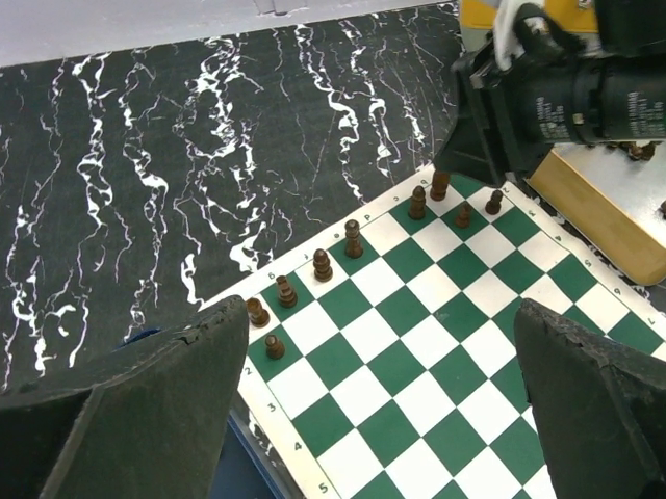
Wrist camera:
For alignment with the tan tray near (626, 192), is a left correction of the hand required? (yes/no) no
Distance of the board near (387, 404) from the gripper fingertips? roughly 0.234 meters
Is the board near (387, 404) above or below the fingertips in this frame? below
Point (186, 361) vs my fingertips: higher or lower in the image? lower
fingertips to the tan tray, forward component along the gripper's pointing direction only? roughly 0.272 meters
